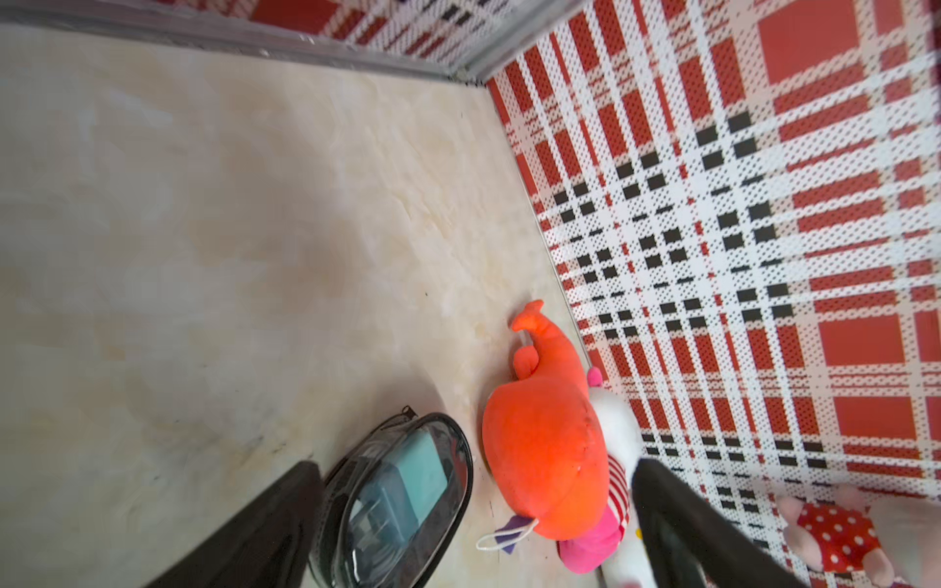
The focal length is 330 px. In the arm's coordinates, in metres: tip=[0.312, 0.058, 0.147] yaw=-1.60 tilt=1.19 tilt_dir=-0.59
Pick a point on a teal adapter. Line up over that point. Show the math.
Teal adapter: at (423, 471)
Spot straight below the gripper: (264, 469)
Error right in the picture ~ 0.076 m
Error up in the picture ~ -0.003 m
Picture right, in the arm's axes = (cos(yaw), sin(yaw)) = (cos(-1.60), sin(-1.60)) = (-0.029, -1.000)
Picture up, in the arm's axes = (-sin(yaw), cos(yaw)) = (1.000, -0.029)
Move = error right * picture right + error up * picture up = 0.076 * (-0.029, -1.000) + (-0.003) * (1.000, -0.029) = (-0.005, -0.076) m
New position = tip + move = (0.312, 0.058) + (-0.005, -0.076) = (0.307, -0.018) m
Distance to move = sqrt((-0.005)**2 + (-0.076)**2) = 0.076 m
Lined up before the move (within 0.02 m)? 0.076 >= 0.02, so no
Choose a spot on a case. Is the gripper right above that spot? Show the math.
Case: at (392, 503)
Spot straight below the gripper: (264, 469)
Error right in the picture ~ 0.055 m
Error up in the picture ~ -0.017 m
Picture right, in the arm's axes = (cos(yaw), sin(yaw)) = (cos(-1.60), sin(-1.60)) = (-0.029, -1.000)
Picture up, in the arm's axes = (-sin(yaw), cos(yaw)) = (1.000, -0.029)
Move = error right * picture right + error up * picture up = 0.055 * (-0.029, -1.000) + (-0.017) * (1.000, -0.029) = (-0.019, -0.055) m
New position = tip + move = (0.312, 0.058) + (-0.019, -0.055) = (0.293, 0.003) m
Distance to move = sqrt((-0.019)**2 + (-0.055)**2) = 0.058 m
Lined up (within 0.02 m)? 0.058 >= 0.02, so no
